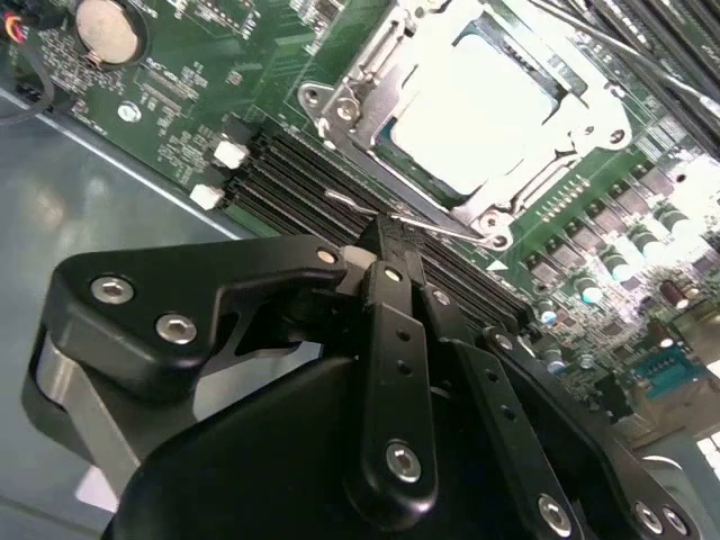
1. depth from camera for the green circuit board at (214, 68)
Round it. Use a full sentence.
The depth at the green circuit board at (214, 68) is 0.16 meters.
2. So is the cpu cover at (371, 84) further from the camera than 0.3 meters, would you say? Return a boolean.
False
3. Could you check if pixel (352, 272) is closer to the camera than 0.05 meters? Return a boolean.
False
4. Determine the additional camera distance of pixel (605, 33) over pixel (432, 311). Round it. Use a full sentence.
Measured from the camera, pixel (605, 33) sits behind pixel (432, 311) by 0.02 meters.
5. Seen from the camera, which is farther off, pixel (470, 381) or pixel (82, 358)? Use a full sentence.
In terms of distance to the camera, between pixel (470, 381) and pixel (82, 358) the larger belongs to pixel (470, 381).
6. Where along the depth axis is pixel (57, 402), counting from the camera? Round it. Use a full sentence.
From the lens, pixel (57, 402) is about 0.07 meters away.
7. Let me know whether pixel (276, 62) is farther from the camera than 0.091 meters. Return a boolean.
True
